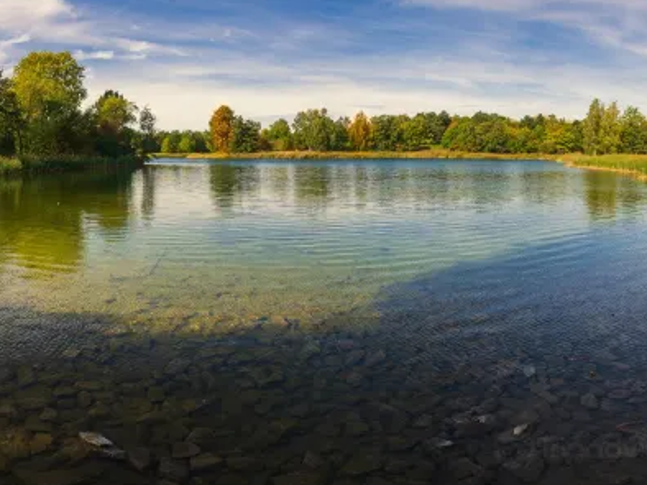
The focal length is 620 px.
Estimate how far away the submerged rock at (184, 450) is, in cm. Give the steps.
Opposite edges: (172, 450), (200, 449)
True span ≈ 25.8 cm
Apparent span = √((200 − 172)² + (450 − 449)²) = 28 px
Distance from the camera = focal length × true span ÷ apparent span = 620 × 25.8 ÷ 28 = 571.3 cm
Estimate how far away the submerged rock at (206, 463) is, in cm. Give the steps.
Opposite edges: (189, 468), (222, 459)
True span ≈ 29.8 cm
Apparent span = √((222 − 189)² + (468 − 459)²) = 34 px
Distance from the camera = focal length × true span ÷ apparent span = 620 × 29.8 ÷ 34 = 543.4 cm
